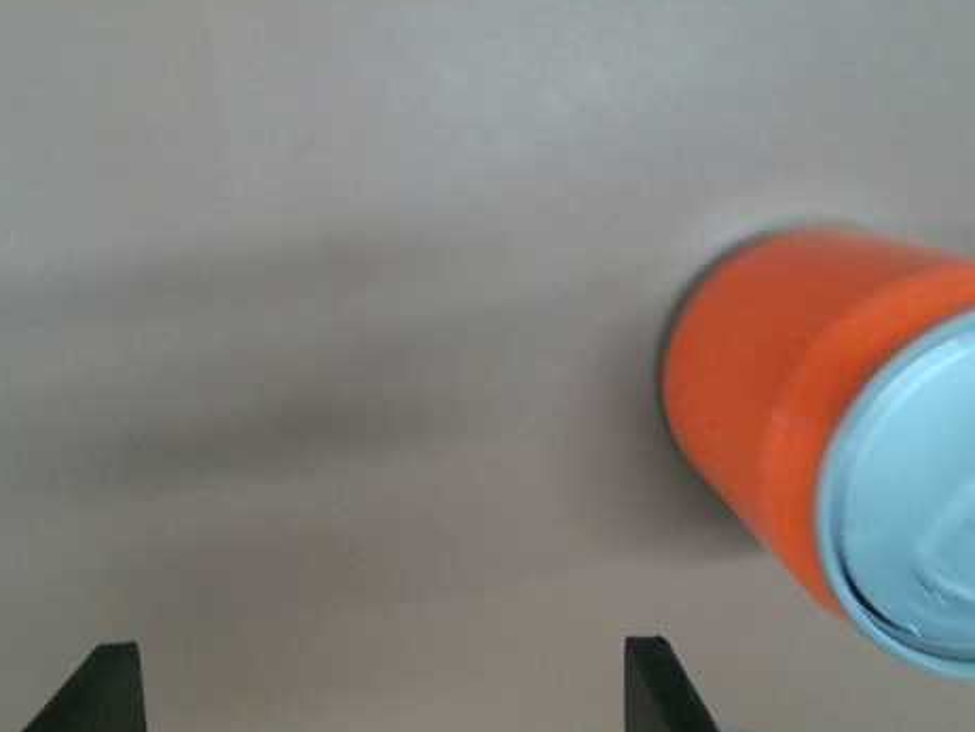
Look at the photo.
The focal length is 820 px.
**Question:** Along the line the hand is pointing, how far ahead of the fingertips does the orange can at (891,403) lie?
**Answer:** The orange can at (891,403): 0.186 meters.

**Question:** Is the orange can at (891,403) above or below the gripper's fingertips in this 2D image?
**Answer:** In the 2D image, the orange can at (891,403) is above the gripper's fingertips.

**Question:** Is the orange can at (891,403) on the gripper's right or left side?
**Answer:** Should be right.

